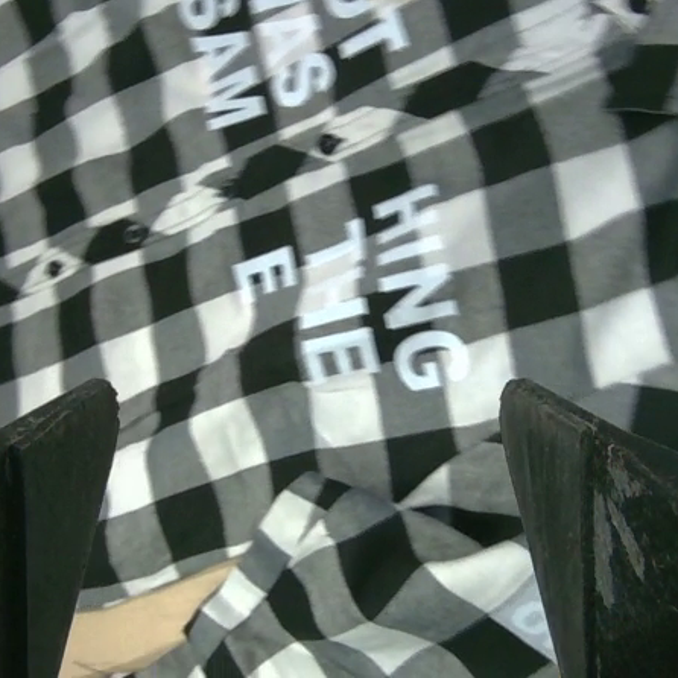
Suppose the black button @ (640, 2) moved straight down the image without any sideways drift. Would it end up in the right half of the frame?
yes
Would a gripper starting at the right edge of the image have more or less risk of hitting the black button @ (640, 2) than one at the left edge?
more
